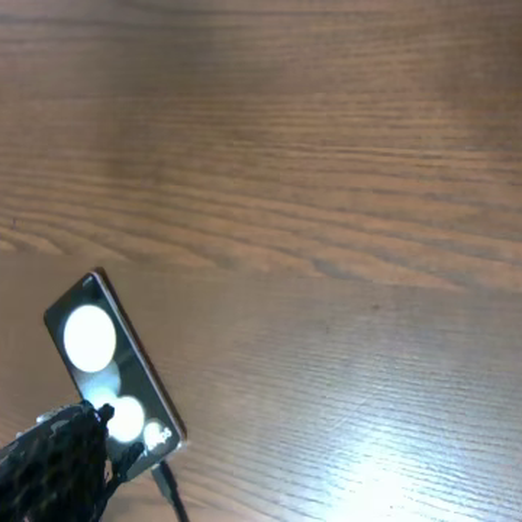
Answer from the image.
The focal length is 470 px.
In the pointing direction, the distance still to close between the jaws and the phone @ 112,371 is 23.6 centimetres.
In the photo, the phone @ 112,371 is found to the left of the gripper.
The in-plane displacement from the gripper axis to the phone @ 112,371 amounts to 17.2 centimetres left and 17.1 centimetres down.
